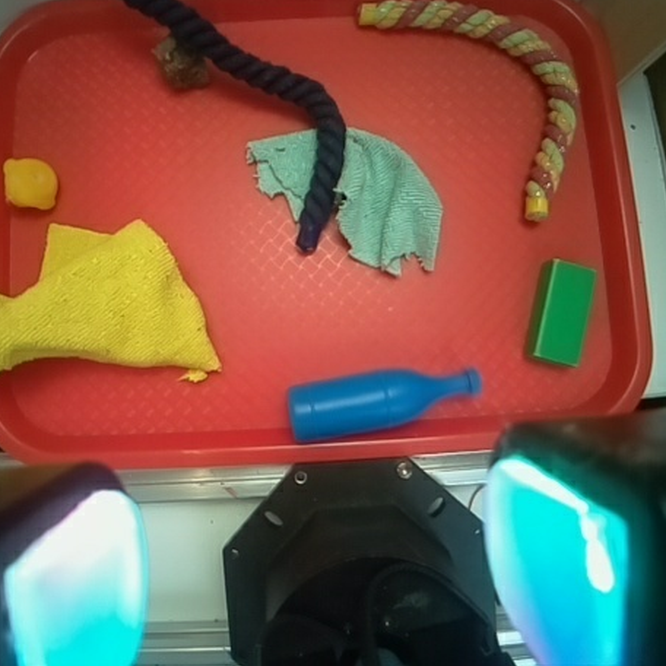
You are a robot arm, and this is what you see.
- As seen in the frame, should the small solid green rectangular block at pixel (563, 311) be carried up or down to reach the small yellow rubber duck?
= up
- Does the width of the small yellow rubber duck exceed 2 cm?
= yes
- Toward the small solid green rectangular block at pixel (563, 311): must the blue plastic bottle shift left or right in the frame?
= right
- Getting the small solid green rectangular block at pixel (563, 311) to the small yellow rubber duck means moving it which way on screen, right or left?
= left
